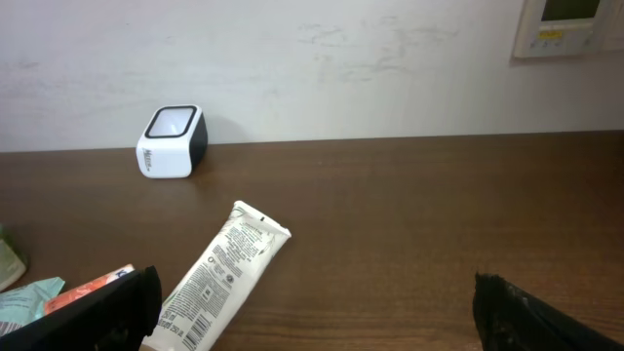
Q: Estimate how far from the lens the tube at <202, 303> is. I need it in cm.
A: ~25.4 cm
Q: Estimate how far from the lens the barcode at <198, 331> is. I need it in cm.
A: ~23.9 cm
Q: can u tell if the barcode at <198, 331> is left or right of gripper
A: left
Q: In the image from the wrist camera, what shift lines the gripper up on the tube in cm?
A: left by 8.7 cm; down by 12.9 cm
